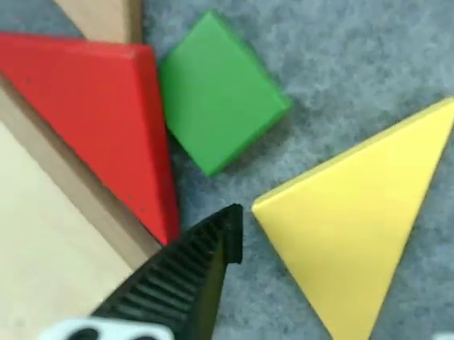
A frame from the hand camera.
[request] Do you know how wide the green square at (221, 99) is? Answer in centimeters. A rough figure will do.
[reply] 3 cm
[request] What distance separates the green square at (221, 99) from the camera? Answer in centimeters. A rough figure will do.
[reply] 11 cm
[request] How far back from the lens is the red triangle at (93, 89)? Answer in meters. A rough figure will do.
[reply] 0.11 m
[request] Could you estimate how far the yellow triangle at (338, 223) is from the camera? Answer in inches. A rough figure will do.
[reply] 4 in
